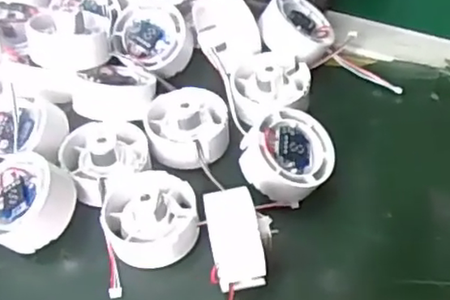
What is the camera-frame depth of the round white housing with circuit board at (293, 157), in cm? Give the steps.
Edges: (254, 188), (320, 122)
True size across the line of sight ≈ 5.8 cm
Apparent size = √((320 - 254)² + (188 - 122)²) = 93 px
Focal length ≈ 610 px
Depth = focal length × true size / apparent size = 610 × 5.8 / 93 = 38.0 cm
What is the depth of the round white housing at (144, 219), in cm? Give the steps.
Edges: (100, 222), (199, 222)
True size across the line of sight ≈ 5.8 cm
Apparent size = 199 - 100 = 99 px
Depth = focal length × true size / apparent size = 610 × 5.8 / 99 = 35.7 cm
